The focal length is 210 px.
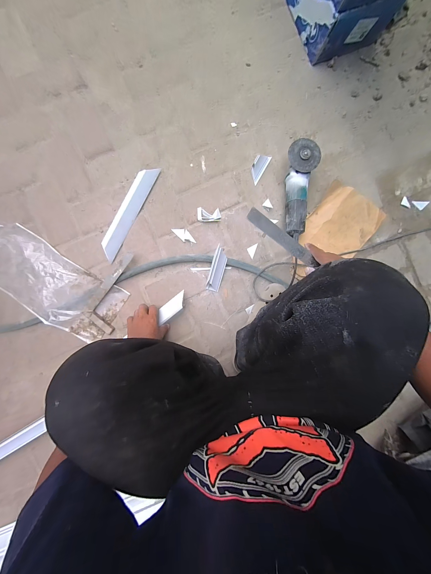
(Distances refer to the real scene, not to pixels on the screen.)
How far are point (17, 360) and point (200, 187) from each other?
793 mm

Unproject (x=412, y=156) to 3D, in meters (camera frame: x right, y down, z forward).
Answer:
(0.647, -0.428, 0.697)

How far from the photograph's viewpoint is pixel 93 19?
619 millimetres

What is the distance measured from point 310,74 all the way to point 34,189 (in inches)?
37.55

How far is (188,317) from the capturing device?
0.69 metres

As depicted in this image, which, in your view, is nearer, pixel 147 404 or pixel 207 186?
pixel 147 404

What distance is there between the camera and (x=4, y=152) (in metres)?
0.64

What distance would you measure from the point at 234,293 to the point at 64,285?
52.2 centimetres

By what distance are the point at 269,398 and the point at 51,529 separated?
0.29 m

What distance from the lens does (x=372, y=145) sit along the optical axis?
28.08 inches

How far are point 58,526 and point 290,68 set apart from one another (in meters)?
1.15

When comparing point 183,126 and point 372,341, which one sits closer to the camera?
point 372,341

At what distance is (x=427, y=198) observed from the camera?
0.71 meters

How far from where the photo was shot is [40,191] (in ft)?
2.13

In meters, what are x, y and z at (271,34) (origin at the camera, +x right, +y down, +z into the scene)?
(0.177, -0.798, 0.670)

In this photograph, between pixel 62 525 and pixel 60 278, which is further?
pixel 60 278

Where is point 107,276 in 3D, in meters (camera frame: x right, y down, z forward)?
(-0.325, -0.030, 0.638)

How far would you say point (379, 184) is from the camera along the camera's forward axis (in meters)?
0.71

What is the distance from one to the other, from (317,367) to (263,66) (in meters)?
0.92

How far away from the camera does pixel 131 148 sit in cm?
65.4

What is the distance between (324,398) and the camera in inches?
11.46
